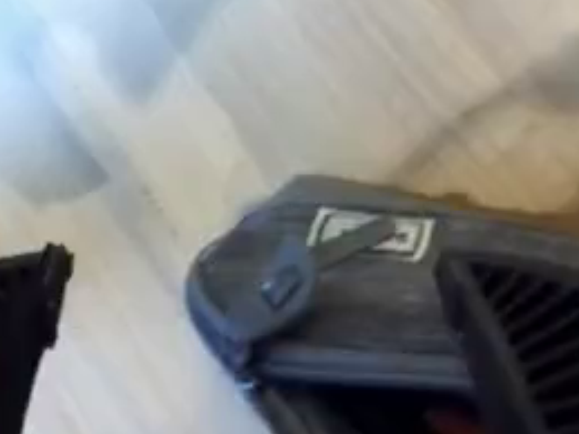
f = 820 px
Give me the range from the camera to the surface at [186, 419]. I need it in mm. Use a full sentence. The camera sees the surface at [186, 419] at a depth of 344 millimetres.
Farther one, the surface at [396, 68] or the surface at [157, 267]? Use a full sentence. Of the surface at [396, 68] and the surface at [157, 267], the camera is farther from the surface at [157, 267].
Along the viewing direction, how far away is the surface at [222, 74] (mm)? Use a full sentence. Relative to the camera, the surface at [222, 74] sits at a depth of 313 millimetres.
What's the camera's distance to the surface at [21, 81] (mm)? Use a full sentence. Measured from the camera, the surface at [21, 81] is 347 millimetres away.
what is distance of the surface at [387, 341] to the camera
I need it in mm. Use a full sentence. From the lens, the surface at [387, 341] is about 221 millimetres away.
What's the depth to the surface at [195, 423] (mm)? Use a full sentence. In this image, the depth of the surface at [195, 423] is roughly 342 millimetres.
